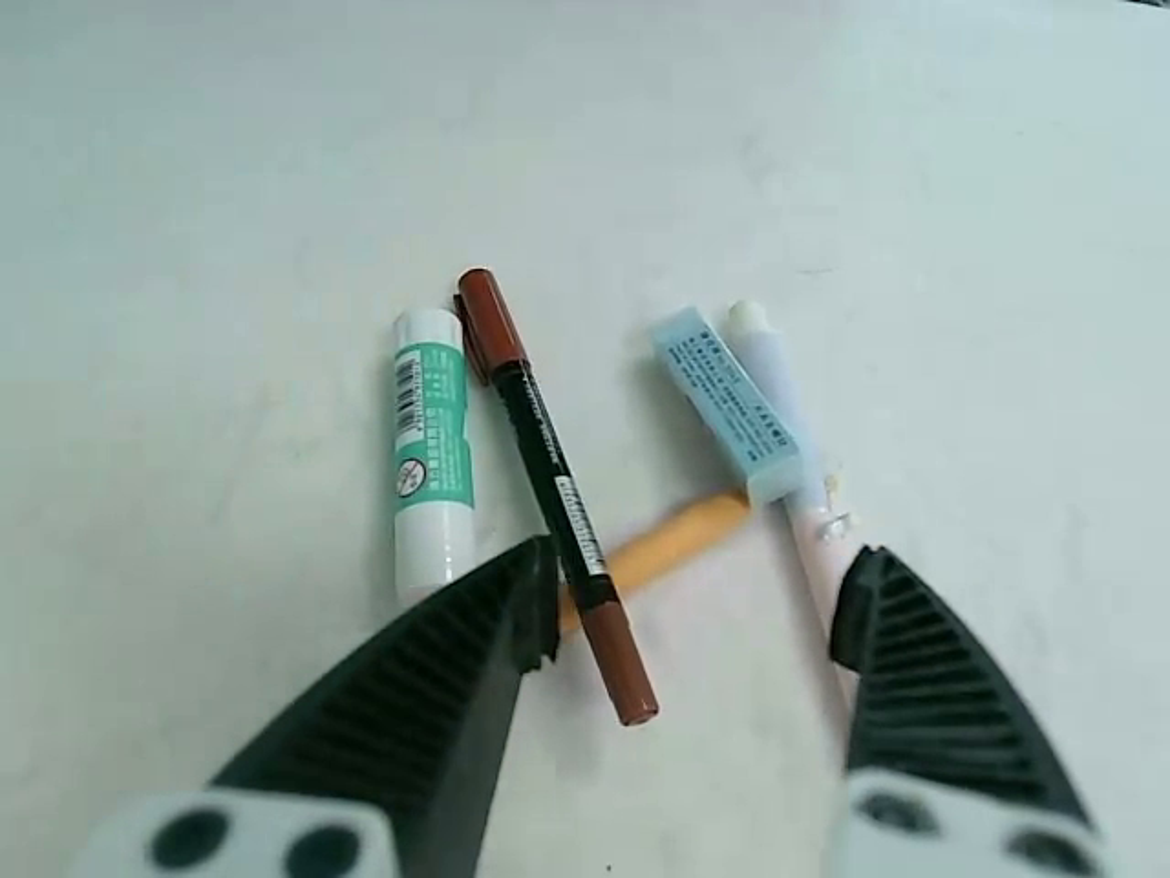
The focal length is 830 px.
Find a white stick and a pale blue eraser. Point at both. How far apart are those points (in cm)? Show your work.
White stick: at (777, 385), depth ≈ 21.1 cm
Pale blue eraser: at (728, 403), depth ≈ 19.9 cm
Gap in the image plane ≈ 1.6 cm
Depth gap = 21.1 - 19.9 = 1.2 cm
Straight-line distance = sqrt(gap in the image plane^2 + depth gap^2) = sqrt(1.6^2 + 1.2^2) = 2.0 cm
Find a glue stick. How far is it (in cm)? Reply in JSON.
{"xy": [434, 452], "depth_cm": 19.6}
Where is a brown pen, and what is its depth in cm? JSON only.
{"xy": [549, 485], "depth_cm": 19.3}
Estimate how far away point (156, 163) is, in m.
0.270
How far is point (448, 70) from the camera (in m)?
0.287
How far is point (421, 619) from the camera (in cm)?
10.9
